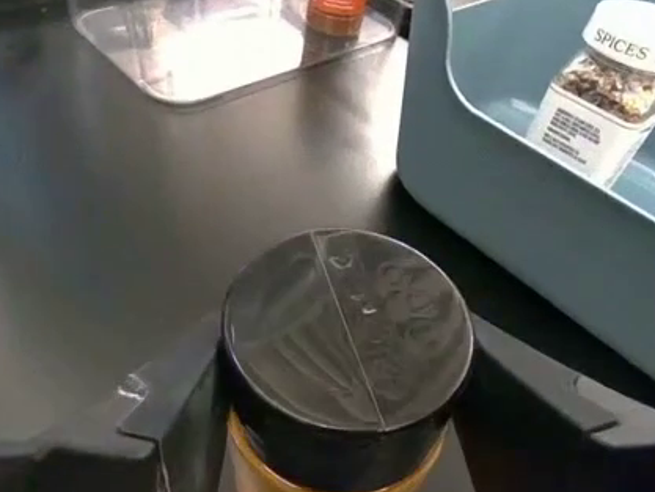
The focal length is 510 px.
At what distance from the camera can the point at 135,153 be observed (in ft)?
0.927

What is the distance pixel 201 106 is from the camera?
1.062 feet

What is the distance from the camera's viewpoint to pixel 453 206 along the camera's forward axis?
0.254 meters

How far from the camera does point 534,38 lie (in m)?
0.334

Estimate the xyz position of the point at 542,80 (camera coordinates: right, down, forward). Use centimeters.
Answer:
(14.4, -11.1, 35.1)

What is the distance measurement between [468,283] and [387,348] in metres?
0.178

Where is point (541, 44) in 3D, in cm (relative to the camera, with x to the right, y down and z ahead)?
(13.8, -13.0, 33.8)

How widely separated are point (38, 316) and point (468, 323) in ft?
0.604

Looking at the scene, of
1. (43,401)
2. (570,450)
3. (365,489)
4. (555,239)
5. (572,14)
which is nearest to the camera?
(570,450)

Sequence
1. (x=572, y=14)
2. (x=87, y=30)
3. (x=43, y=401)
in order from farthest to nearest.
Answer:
(x=87, y=30) > (x=572, y=14) > (x=43, y=401)

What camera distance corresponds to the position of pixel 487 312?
24.0 centimetres

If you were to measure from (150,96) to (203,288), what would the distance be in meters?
0.161

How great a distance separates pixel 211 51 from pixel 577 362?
0.996 feet

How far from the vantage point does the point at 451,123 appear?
0.226 m

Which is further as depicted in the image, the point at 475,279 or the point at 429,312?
the point at 475,279

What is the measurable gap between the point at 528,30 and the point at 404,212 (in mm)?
152

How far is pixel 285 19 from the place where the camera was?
41.2 cm

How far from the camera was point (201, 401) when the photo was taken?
73 millimetres

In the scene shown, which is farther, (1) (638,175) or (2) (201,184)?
(1) (638,175)

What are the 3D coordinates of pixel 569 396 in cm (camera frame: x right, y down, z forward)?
(3.3, 2.0, 7.1)

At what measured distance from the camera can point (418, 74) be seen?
235 mm

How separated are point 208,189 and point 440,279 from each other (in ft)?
0.652
